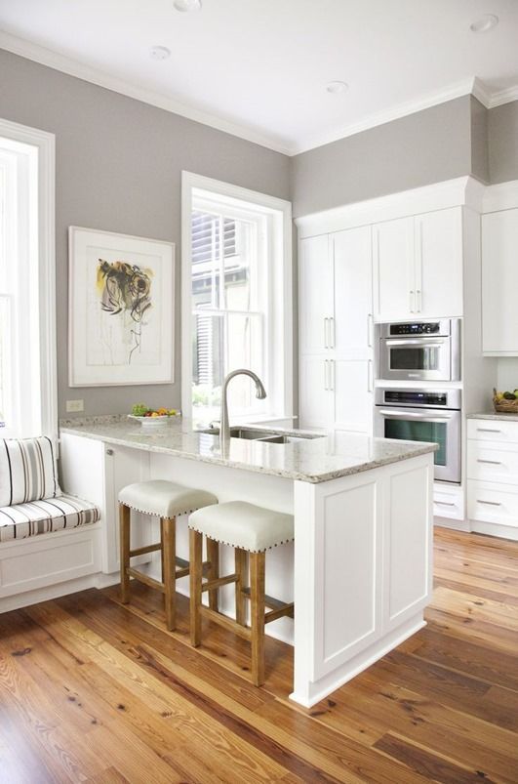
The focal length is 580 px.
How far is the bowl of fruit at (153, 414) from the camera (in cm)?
361.7
